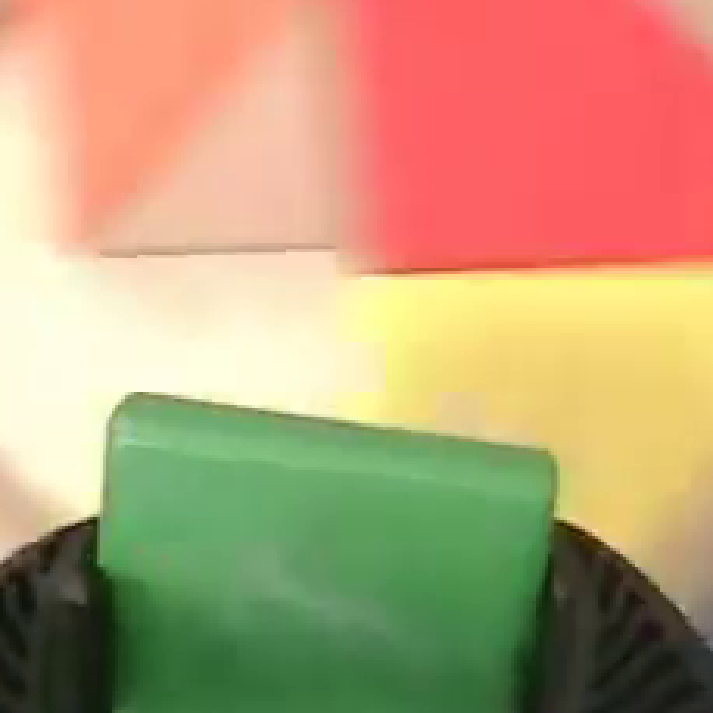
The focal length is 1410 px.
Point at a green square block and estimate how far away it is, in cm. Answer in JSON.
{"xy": [325, 583], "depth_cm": 11.5}
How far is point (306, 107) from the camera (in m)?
0.17
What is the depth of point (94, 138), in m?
0.17
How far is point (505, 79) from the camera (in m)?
0.17
